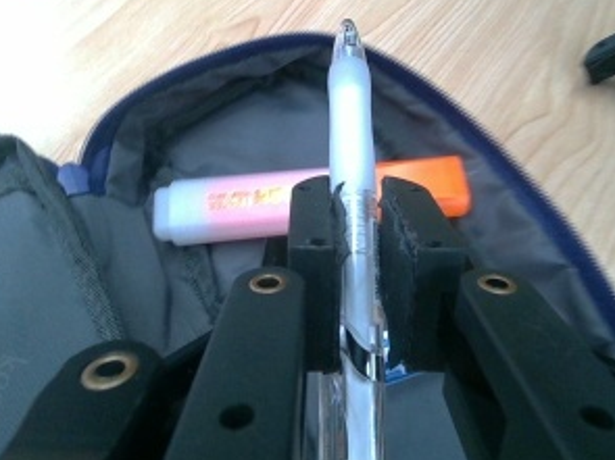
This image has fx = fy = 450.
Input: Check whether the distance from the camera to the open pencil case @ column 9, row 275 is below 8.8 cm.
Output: No.
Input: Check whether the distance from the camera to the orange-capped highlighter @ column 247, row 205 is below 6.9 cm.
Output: No.
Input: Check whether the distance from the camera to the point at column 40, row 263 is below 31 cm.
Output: Yes.
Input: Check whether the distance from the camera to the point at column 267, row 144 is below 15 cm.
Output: No.
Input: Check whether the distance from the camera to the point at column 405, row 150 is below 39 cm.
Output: Yes.
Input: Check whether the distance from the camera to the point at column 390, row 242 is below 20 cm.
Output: Yes.
